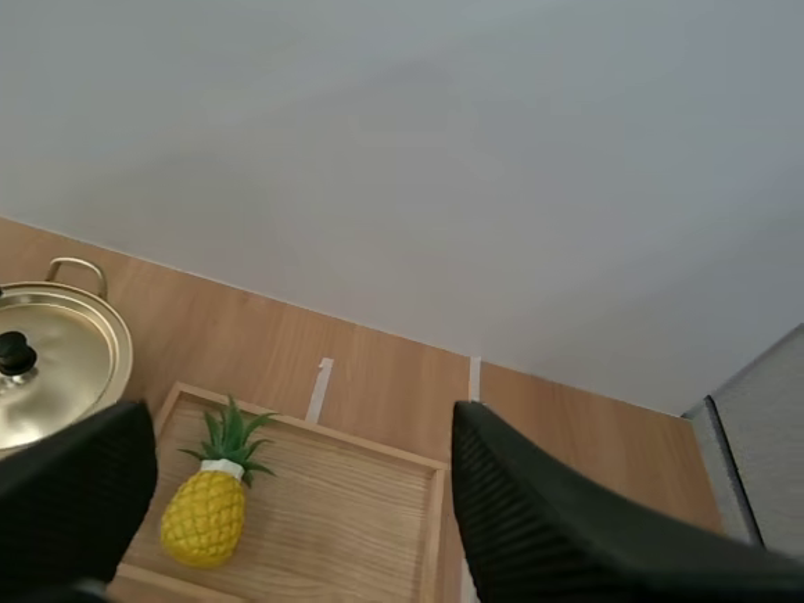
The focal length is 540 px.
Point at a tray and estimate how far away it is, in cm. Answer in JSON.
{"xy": [343, 527], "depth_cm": 45.0}
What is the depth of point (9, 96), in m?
0.486
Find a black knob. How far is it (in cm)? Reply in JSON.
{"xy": [17, 359], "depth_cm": 40.0}
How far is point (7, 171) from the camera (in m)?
0.553
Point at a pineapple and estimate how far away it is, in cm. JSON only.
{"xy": [201, 526], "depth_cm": 37.4}
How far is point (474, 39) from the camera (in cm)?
37.8
